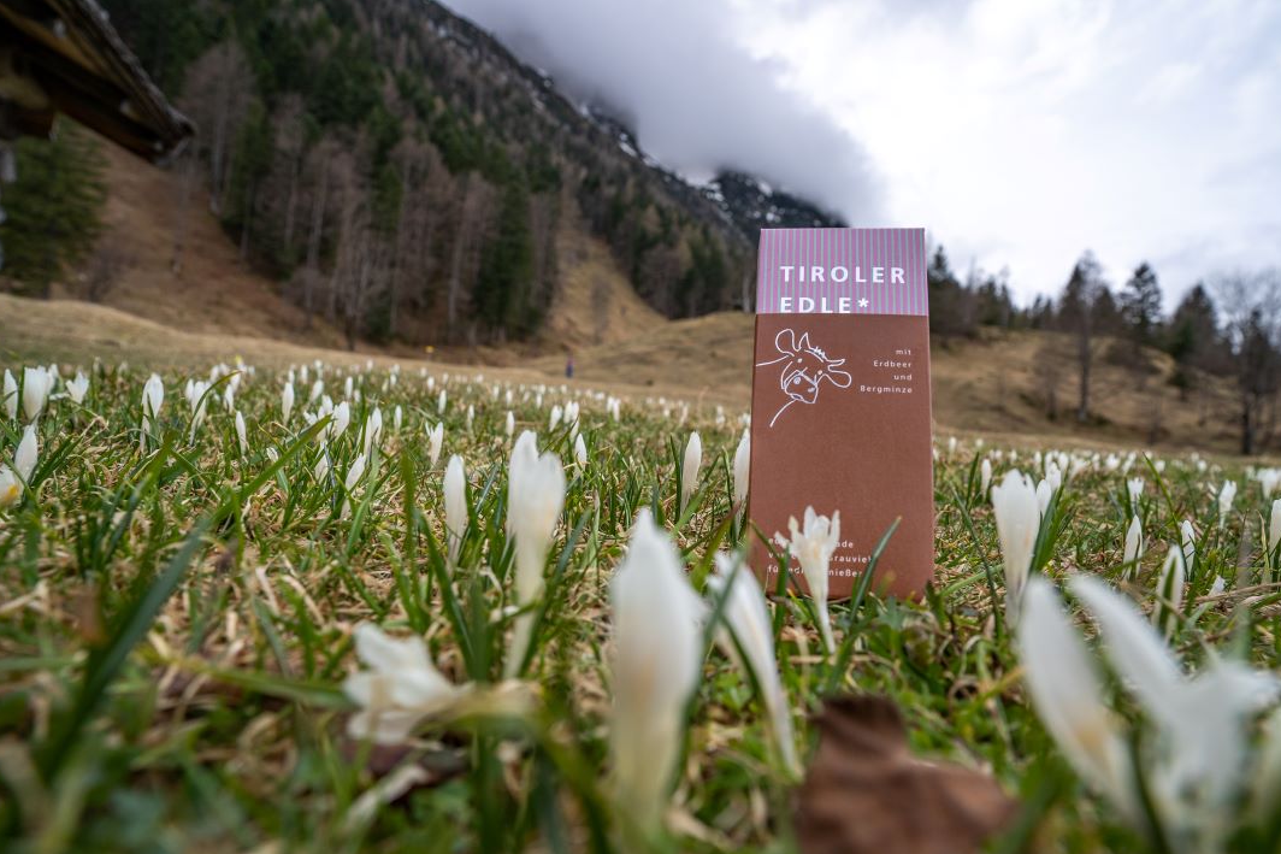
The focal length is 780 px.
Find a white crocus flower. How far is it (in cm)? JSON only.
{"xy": [649, 669], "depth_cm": 15.1}
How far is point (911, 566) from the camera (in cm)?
32.1
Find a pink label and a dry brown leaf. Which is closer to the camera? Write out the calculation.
Pink label: at (842, 271), depth ~ 33.1 cm
Dry brown leaf: at (887, 814), depth ~ 16.1 cm
Compare the depths: 16.1 < 33.1
Answer: dry brown leaf
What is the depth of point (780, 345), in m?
0.334
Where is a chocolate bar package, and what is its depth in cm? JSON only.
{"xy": [844, 401], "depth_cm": 33.0}
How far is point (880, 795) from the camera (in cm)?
16.4
